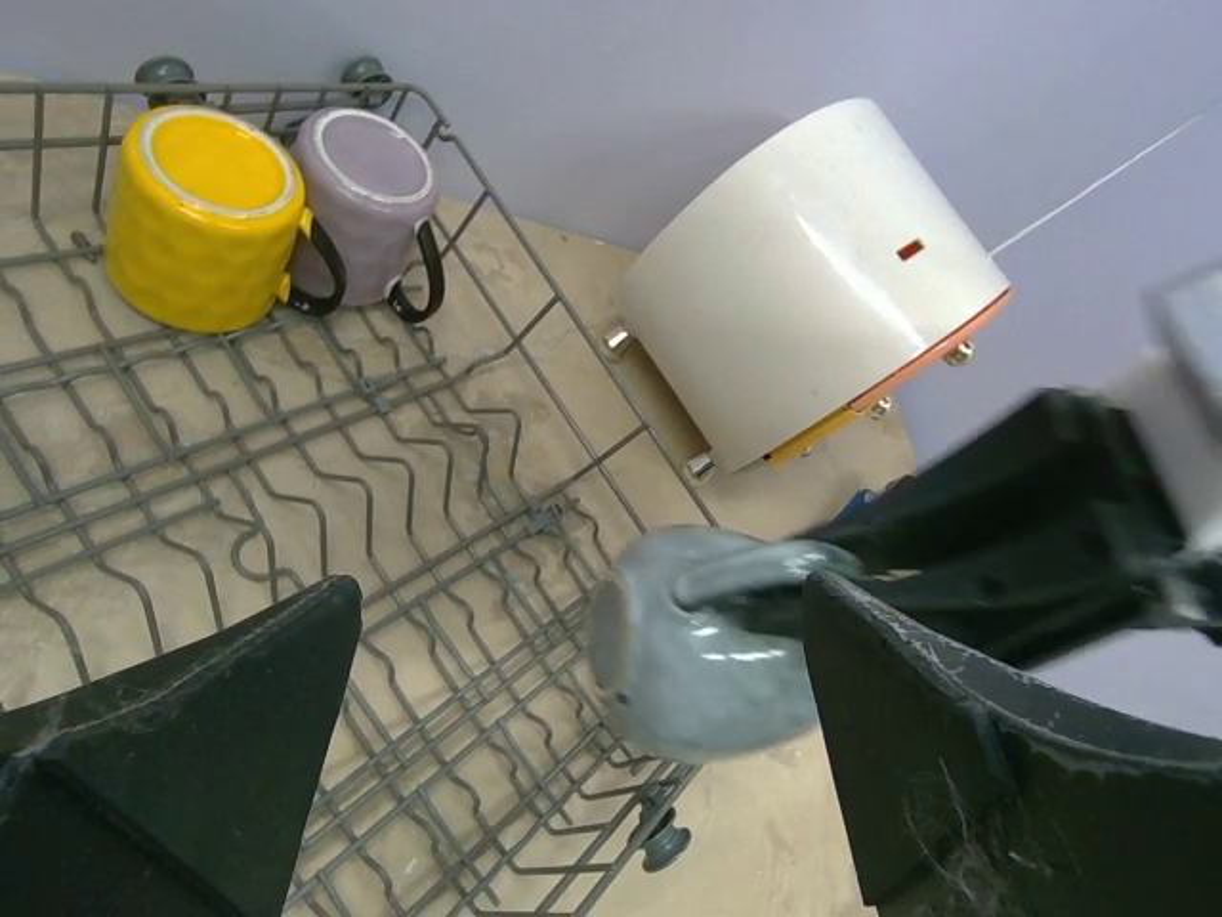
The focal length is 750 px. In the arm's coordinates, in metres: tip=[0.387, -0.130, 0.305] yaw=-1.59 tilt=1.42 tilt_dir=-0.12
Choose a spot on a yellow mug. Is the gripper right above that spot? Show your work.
Yellow mug: pixel (210, 214)
Where the gripper would land: (254, 785)
Error right in the picture ≈ -0.098 m
Error up in the picture ≈ 0.231 m
Picture right, in the arm's axes = (cos(yaw), sin(yaw)) = (cos(-1.59), sin(-1.59)) = (-0.019, -1.000)
Picture up, in the arm's axes = (-sin(yaw), cos(yaw)) = (1.000, -0.019)
Move = error right · picture right + error up · picture up = -0.098 · (-0.019, -1.000) + 0.231 · (1.000, -0.019) = (0.233, 0.094) m
New position = tip + move = (0.387, -0.130) + (0.233, 0.094) = (0.620, -0.036) m
Distance to move = √(0.233² + 0.094²) = 0.251 m
Lined up (within 0.02 m)? 0.251 ≥ 0.02, so no
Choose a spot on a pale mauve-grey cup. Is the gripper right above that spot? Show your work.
Pale mauve-grey cup: pixel (697, 688)
Where the gripper would land: (254, 785)
Error right in the picture ≈ 0.109 m
Error up in the picture ≈ 0.018 m
Picture right, in the arm's axes = (cos(yaw), sin(yaw)) = (cos(-1.59), sin(-1.59)) = (-0.019, -1.000)
Picture up, in the arm's axes = (-sin(yaw), cos(yaw)) = (1.000, -0.019)
Move = error right · picture right + error up · picture up = 0.109 · (-0.019, -1.000) + 0.018 · (1.000, -0.019) = (0.016, -0.109) m
New position = tip + move = (0.387, -0.130) + (0.016, -0.109) = (0.403, -0.239) m
Distance to move = √(0.016² + (-0.109)²) = 0.110 m
Lined up (within 0.02 m)? 0.110 ≥ 0.02, so no
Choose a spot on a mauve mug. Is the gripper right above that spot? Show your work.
Mauve mug: pixel (371, 182)
Where the gripper would land: (254, 785)
Error right in the picture ≈ -0.033 m, ignoring height (the point only appears right of the landing spot because of the viewpoint)
Error up in the picture ≈ 0.301 m
Picture right, in the arm's axes = (cos(yaw), sin(yaw)) = (cos(-1.59), sin(-1.59)) = (-0.019, -1.000)
Picture up, in the arm's axes = (-sin(yaw), cos(yaw)) = (1.000, -0.019)
Move = error right · picture right + error up · picture up = -0.033 · (-0.019, -1.000) + 0.301 · (1.000, -0.019) = (0.302, 0.027) m
New position = tip + move = (0.387, -0.130) + (0.302, 0.027) = (0.689, -0.103) m
Distance to move = √(0.302² + 0.027²) = 0.303 m
Lined up (within 0.02 m)? 0.303 ≥ 0.02, so no
